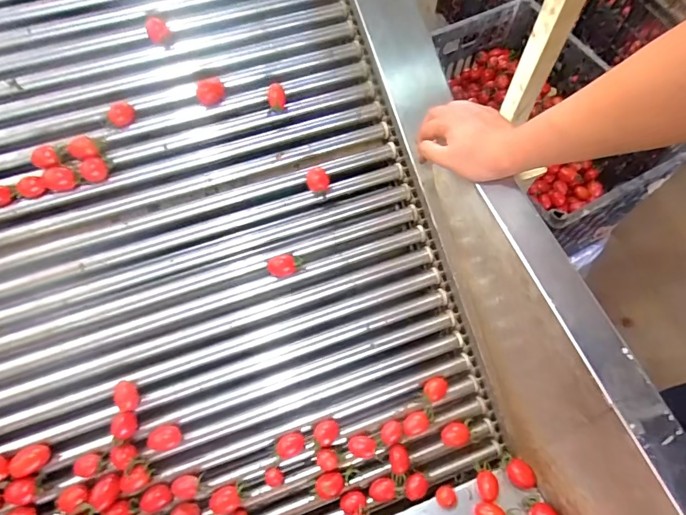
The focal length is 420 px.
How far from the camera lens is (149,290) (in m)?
0.54

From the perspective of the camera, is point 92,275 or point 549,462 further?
point 92,275

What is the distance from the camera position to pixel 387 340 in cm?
57.5

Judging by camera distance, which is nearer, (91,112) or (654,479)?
(654,479)

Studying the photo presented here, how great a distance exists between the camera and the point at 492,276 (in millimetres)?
473

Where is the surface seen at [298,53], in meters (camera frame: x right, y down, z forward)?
(-0.063, -0.286, 0.595)

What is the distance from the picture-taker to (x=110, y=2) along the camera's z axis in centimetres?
56.9

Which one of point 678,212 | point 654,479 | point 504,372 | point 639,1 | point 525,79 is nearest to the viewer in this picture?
point 654,479

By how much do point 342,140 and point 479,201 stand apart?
229mm

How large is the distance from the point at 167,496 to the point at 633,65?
2.071 feet

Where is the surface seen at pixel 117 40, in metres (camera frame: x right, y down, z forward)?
(-0.297, -0.285, 0.558)

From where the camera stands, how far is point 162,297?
0.55m

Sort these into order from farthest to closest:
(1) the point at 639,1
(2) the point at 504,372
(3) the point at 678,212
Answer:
(3) the point at 678,212 > (1) the point at 639,1 > (2) the point at 504,372

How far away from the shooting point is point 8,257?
515 millimetres

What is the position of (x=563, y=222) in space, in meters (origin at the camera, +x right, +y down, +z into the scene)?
(0.338, -0.054, 0.651)

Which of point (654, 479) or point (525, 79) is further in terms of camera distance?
point (525, 79)

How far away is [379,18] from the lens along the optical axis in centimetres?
64.0

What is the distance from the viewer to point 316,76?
0.60 m

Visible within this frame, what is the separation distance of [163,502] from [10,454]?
18.6 centimetres

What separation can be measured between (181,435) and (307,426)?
0.16m

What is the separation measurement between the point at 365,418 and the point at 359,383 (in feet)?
0.15

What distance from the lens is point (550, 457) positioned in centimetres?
46.8

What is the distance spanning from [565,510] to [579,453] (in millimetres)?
115
